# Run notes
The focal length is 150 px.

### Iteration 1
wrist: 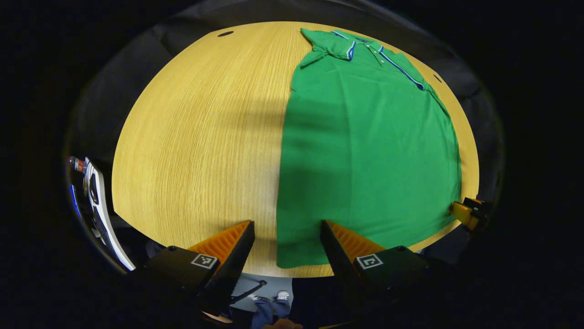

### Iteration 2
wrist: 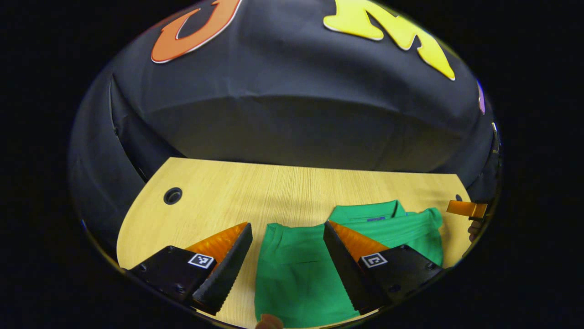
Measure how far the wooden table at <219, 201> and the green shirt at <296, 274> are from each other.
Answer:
7.8 inches
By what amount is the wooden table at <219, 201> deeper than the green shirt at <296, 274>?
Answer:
3.7 inches
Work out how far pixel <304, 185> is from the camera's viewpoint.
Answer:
11.3 inches
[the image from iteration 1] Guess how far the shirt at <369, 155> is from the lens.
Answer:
6.1 inches
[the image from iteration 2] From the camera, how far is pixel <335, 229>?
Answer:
5.0 inches
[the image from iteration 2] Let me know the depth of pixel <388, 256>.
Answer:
2.4 inches
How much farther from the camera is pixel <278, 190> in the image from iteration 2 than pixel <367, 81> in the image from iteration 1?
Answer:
3.8 inches
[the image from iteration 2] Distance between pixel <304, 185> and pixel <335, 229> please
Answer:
6.4 inches
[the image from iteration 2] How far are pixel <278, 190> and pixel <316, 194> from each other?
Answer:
2.9 inches
